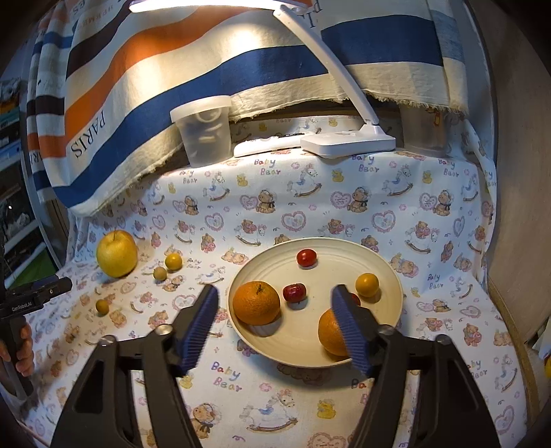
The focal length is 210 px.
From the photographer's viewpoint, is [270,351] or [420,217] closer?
[270,351]

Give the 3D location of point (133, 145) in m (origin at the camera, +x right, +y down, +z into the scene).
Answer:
(-0.234, -0.143, 0.267)

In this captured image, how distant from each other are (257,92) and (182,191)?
198mm

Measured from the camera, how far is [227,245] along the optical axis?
346 mm

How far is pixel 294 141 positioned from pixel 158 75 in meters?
0.26

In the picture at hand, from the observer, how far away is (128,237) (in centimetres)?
32.0

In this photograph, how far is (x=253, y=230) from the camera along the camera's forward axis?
0.33 meters

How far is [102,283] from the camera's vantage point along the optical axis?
0.975 ft

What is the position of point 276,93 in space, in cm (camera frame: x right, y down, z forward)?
(0.1, -21.7, 27.9)

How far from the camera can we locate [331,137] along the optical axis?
25.0 centimetres

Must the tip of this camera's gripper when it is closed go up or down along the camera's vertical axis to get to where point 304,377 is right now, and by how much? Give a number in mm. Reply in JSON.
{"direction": "down", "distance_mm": 92}

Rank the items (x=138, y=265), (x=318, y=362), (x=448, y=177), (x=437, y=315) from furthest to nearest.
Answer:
(x=138, y=265)
(x=448, y=177)
(x=437, y=315)
(x=318, y=362)

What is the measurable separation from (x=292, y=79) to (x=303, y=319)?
351 millimetres

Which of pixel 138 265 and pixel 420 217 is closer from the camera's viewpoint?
pixel 420 217

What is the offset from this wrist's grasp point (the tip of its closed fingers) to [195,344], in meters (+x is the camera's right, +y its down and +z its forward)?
(-0.034, 0.009, -0.055)

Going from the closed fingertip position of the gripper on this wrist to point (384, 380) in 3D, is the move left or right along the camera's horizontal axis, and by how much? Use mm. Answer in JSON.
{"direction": "right", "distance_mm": 32}

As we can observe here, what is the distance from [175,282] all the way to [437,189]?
409 millimetres

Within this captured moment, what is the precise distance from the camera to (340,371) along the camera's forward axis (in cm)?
15.3

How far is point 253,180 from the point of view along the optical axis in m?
0.29

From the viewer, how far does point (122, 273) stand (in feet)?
1.00

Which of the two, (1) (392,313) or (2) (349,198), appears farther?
(2) (349,198)

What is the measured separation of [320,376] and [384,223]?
0.716 feet

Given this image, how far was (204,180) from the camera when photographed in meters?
0.30

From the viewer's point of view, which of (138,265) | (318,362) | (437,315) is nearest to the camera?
(318,362)

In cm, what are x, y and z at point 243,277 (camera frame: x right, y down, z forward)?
(-4.1, 5.6, 25.9)

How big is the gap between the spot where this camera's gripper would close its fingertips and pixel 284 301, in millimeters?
113

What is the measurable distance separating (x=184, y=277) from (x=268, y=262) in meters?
0.14
